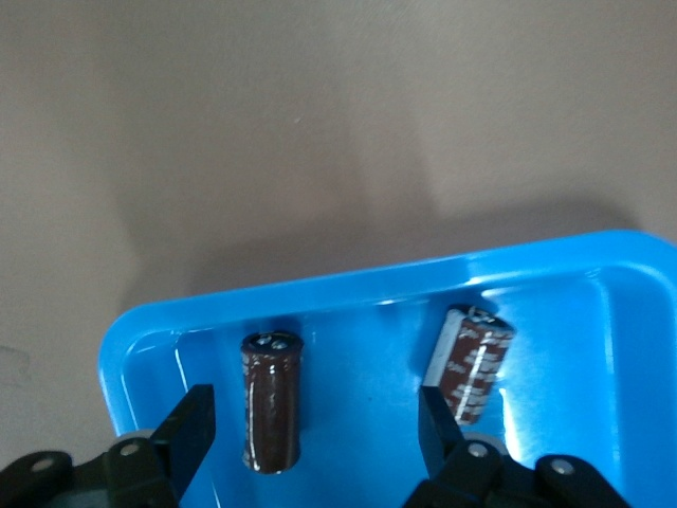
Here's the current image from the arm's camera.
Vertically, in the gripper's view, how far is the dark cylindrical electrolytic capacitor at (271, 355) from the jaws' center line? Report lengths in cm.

up by 1.8 cm

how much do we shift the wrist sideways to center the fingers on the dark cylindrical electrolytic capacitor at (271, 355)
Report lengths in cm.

left by 2.1 cm

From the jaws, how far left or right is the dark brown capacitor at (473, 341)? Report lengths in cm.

right by 6.4 cm

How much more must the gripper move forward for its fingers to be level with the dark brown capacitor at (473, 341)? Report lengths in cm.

0.6 cm

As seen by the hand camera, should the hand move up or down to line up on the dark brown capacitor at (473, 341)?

up

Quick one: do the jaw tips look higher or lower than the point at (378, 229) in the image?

lower

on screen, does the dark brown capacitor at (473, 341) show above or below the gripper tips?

above

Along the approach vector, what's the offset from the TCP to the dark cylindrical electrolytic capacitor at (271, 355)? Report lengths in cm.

1.8 cm

